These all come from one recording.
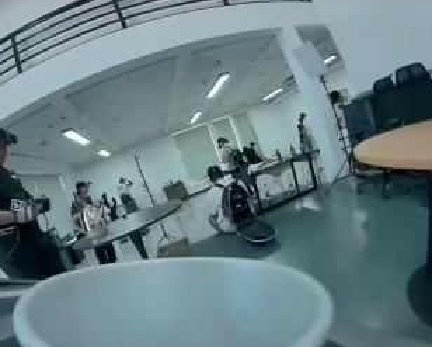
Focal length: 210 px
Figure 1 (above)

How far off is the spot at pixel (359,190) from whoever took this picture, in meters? 2.50 m
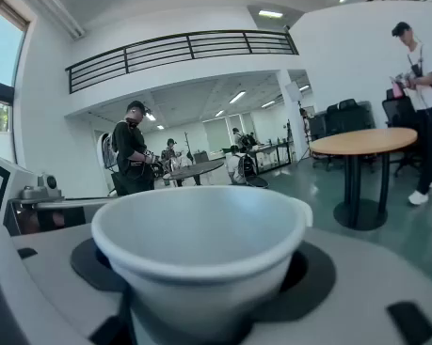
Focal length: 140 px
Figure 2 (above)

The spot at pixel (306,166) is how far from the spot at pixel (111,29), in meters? 5.97 m
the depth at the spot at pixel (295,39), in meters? 2.86 m
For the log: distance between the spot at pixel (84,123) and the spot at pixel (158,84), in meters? 2.61 m
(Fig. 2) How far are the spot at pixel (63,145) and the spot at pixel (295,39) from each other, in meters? 6.73 m
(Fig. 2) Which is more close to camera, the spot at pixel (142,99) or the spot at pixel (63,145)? the spot at pixel (63,145)
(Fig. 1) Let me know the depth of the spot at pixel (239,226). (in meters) 2.22 m
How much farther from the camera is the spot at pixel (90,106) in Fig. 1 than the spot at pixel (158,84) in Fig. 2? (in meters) 1.02 m
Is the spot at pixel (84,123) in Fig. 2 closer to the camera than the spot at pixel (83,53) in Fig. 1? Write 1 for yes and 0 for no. 0
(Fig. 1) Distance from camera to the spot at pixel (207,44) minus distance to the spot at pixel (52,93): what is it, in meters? 0.68 m
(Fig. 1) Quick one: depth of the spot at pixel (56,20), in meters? 2.27 m
